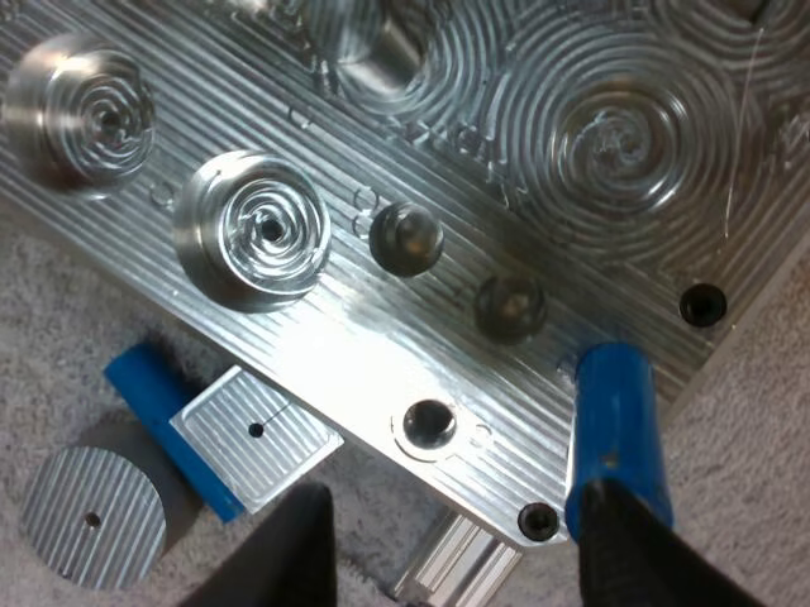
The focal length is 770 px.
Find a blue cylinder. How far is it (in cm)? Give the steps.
Pixel: (614, 431)
Edges: (571, 445), (658, 432)
Span in pixels = √((658 − 571)² + (445 − 432)²) = 88 px
Real span ≈ 1.8 cm
Distance = focal length × real span ÷ span in pixels = 770 × 1.8 ÷ 88 = 15.8 cm
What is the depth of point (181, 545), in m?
0.278
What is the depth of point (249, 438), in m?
0.236
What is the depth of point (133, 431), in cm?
25.6
